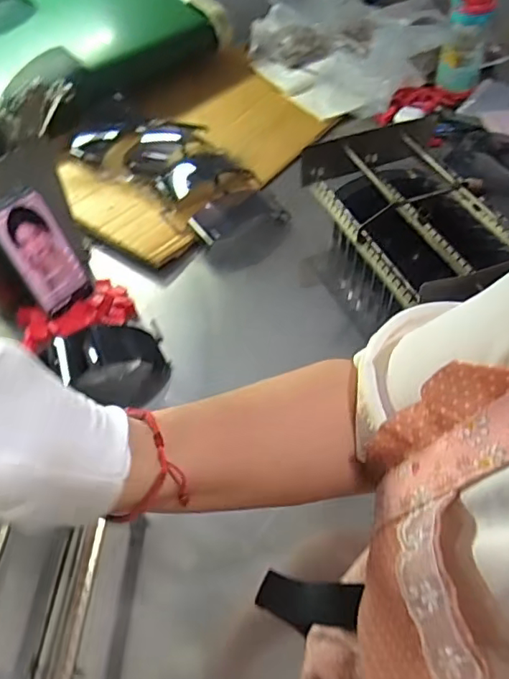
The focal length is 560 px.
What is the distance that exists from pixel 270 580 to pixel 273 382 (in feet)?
0.750

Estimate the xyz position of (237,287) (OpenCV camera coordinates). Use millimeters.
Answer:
(-25, -78, 835)

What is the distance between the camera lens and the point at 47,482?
0.226m

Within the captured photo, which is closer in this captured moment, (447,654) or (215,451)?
(447,654)

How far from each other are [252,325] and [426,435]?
1.759 ft

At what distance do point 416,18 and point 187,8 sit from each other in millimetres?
475

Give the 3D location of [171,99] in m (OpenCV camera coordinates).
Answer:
(-0.162, -0.467, 1.067)

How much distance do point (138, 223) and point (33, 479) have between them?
663 millimetres

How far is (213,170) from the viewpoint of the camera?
94.2 cm

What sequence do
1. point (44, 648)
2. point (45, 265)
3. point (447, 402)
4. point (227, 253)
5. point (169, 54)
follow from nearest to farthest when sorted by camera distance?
1. point (447, 402)
2. point (44, 648)
3. point (45, 265)
4. point (227, 253)
5. point (169, 54)

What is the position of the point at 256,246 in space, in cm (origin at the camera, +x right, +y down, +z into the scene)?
(0.3, -14.1, 84.1)

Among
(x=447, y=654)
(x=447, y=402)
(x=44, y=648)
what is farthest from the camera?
(x=44, y=648)

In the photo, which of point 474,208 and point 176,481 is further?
point 474,208

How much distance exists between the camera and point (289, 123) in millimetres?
1036

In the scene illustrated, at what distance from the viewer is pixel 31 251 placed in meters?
0.683

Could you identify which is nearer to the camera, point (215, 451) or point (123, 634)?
point (215, 451)

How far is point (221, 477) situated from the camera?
0.309m

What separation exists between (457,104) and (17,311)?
888 mm

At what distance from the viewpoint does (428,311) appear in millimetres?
389

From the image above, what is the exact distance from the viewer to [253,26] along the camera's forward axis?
1.196 metres

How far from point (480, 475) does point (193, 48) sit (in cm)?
103.6

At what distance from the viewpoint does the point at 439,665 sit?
0.792 feet

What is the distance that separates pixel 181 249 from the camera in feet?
2.627
